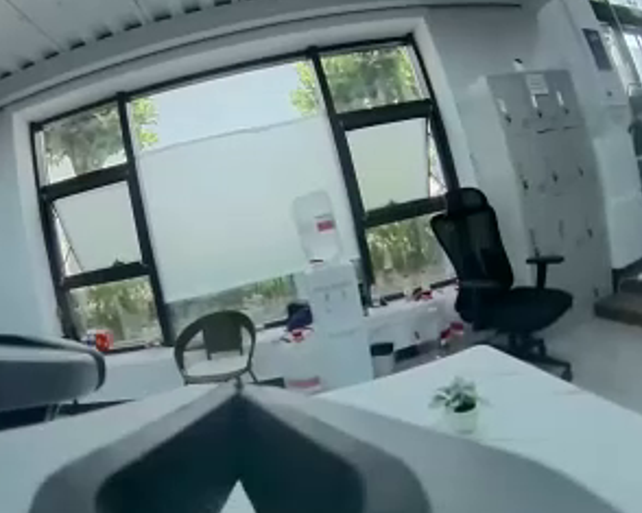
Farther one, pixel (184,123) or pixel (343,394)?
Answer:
Pixel (184,123)
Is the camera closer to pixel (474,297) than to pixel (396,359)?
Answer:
Yes
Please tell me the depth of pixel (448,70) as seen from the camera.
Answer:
244 centimeters
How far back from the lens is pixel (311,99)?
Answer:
256 centimeters
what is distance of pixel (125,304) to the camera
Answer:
241 centimeters
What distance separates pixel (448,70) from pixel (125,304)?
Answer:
330 centimeters
